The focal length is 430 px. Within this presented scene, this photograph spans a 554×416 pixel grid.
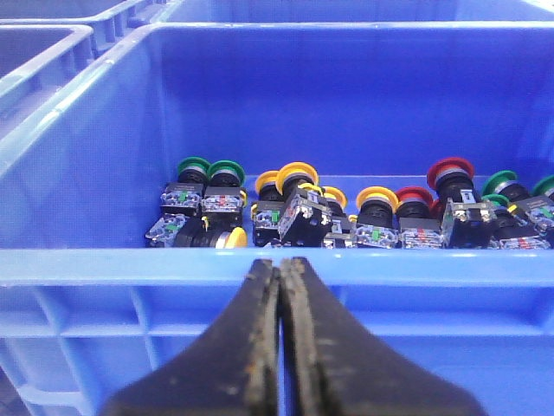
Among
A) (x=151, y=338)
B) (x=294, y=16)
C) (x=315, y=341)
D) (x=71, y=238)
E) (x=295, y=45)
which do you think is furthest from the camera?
(x=294, y=16)

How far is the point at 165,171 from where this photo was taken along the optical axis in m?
0.405

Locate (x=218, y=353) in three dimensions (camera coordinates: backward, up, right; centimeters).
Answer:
(-6.9, -2.6, -0.9)

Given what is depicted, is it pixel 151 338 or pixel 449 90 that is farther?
pixel 449 90

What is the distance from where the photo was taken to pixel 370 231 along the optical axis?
353mm

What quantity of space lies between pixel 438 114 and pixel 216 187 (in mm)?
232

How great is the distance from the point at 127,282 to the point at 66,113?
0.139m

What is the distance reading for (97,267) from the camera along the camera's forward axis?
5.18 inches

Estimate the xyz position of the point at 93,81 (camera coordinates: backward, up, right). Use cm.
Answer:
(-26.4, 6.7, -11.3)

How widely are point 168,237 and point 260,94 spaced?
167mm

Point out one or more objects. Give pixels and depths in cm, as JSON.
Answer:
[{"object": "red button", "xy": [448, 172], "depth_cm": 36.4}, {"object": "yellow button", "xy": [297, 168], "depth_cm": 39.4}]

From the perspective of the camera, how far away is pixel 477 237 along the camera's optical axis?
1.068ft

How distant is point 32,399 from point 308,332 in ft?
0.520

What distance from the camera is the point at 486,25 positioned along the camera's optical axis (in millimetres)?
389

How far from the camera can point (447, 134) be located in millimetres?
442

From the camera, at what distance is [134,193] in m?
0.324

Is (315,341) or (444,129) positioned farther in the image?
(444,129)

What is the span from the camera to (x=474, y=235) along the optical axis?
0.325 metres
